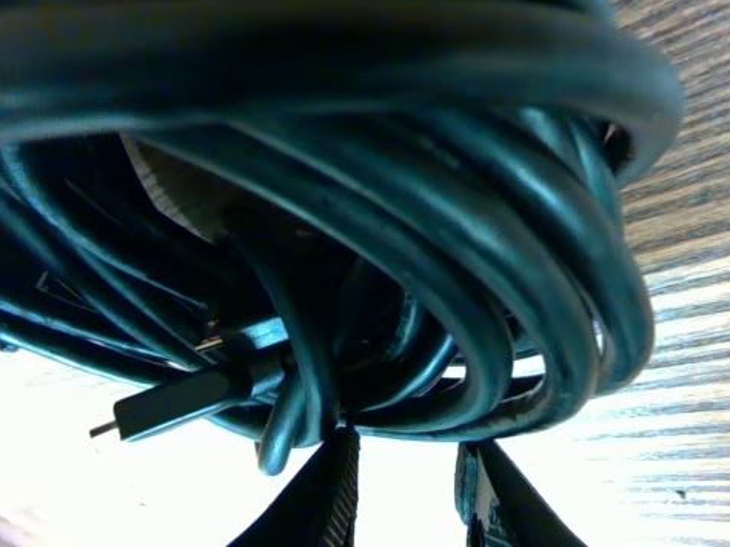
[INFO] end effector lateral offset to the small plug @ <179, 401>: 4.2 cm to the left
[INFO] Aim at the small plug @ <179, 401> image vertical direction: up
